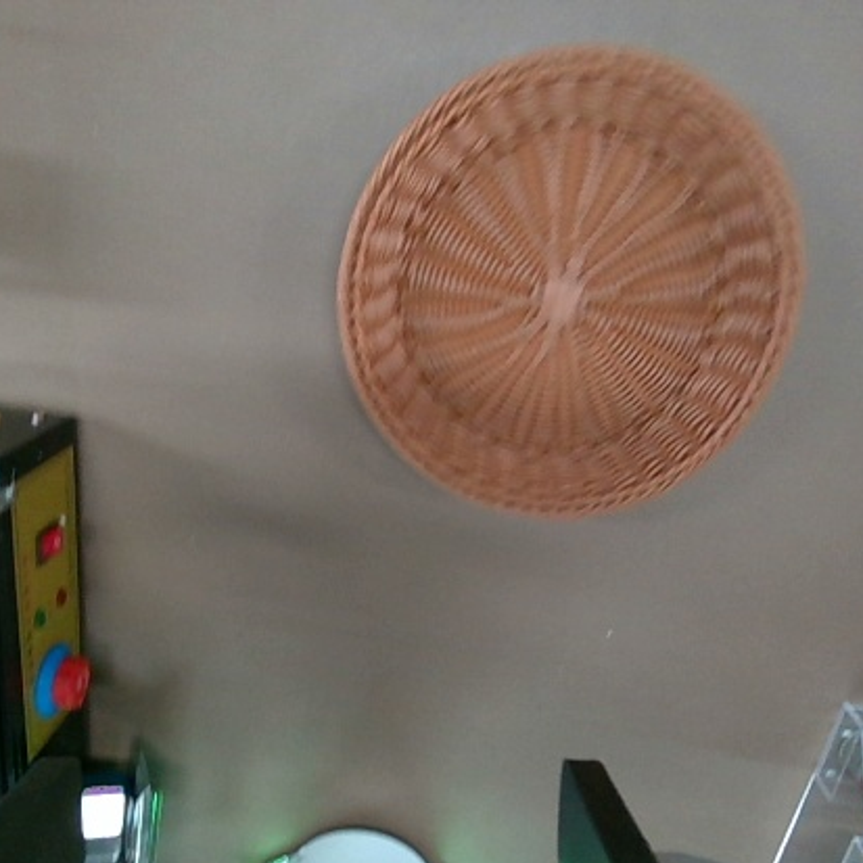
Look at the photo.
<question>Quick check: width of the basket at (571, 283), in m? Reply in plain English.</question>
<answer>The physical width of the basket at (571, 283) comes out to 0.288 m.</answer>
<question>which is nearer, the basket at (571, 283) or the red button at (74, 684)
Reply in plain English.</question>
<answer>Of the basket at (571, 283) and the red button at (74, 684), the camera is closer to the basket.</answer>
